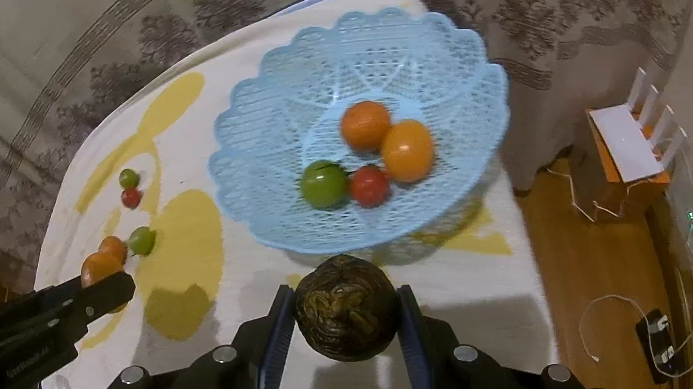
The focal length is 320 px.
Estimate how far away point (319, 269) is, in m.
0.118
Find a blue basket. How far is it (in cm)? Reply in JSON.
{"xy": [263, 120], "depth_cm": 26.1}
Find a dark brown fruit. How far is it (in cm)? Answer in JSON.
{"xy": [344, 308], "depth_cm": 10.4}
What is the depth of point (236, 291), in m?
0.235
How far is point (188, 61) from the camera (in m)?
0.447
